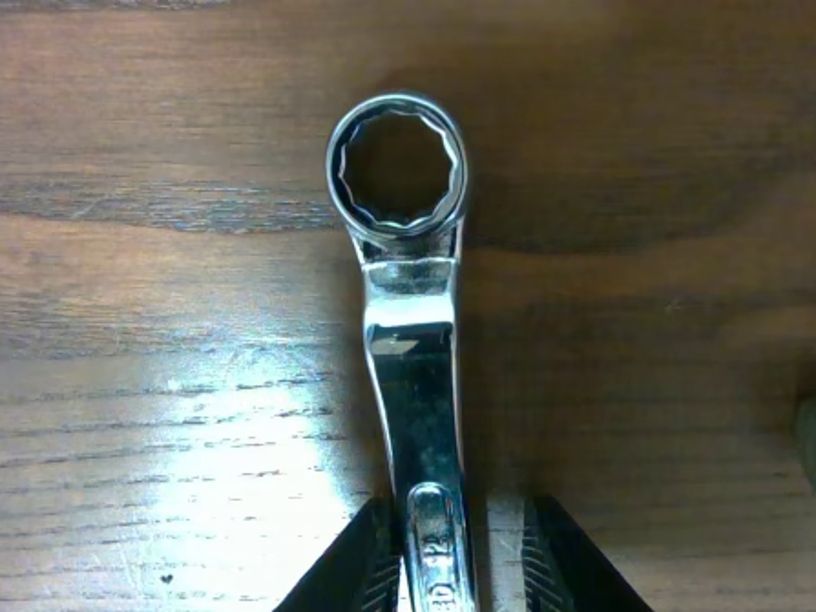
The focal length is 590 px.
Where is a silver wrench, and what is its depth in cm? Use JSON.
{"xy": [404, 245], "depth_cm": 7.8}
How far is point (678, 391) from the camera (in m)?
0.09
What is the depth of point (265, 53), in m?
0.08
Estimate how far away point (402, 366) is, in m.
0.08
